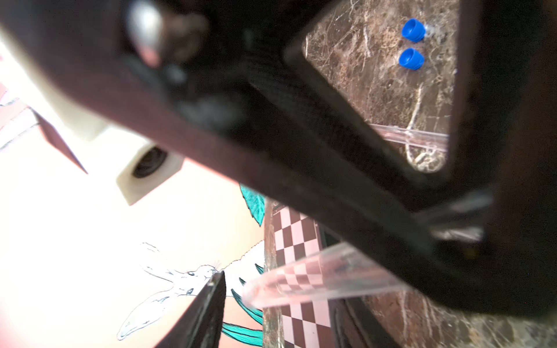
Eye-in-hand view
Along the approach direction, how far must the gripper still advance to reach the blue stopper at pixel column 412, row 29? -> approximately 16.9 cm
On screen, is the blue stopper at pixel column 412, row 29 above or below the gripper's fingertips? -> above
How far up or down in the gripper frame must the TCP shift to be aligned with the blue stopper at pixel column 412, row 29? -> 11.6 cm up
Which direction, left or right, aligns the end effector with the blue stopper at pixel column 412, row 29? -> right
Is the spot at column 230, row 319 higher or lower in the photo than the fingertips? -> lower
